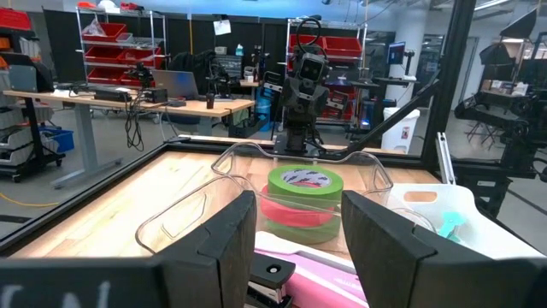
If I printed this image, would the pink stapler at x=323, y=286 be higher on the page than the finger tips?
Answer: No.
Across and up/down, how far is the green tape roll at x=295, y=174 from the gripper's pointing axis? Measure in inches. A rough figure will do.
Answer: Go 1 inch to the right and 6 inches down.
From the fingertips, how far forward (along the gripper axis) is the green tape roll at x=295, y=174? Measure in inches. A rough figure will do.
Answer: Roughly 14 inches ahead of the tips.
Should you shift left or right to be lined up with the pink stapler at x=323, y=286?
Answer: For the pink stapler at x=323, y=286, it's right.
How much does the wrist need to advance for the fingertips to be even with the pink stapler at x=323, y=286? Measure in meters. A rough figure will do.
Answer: Roughly 0.13 meters.
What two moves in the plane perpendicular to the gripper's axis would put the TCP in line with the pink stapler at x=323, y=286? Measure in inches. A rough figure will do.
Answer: Aligning the claw with the pink stapler at x=323, y=286 in the end effector's frame takes 2 inches right and 7 inches down.
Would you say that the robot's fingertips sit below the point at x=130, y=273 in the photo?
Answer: No.
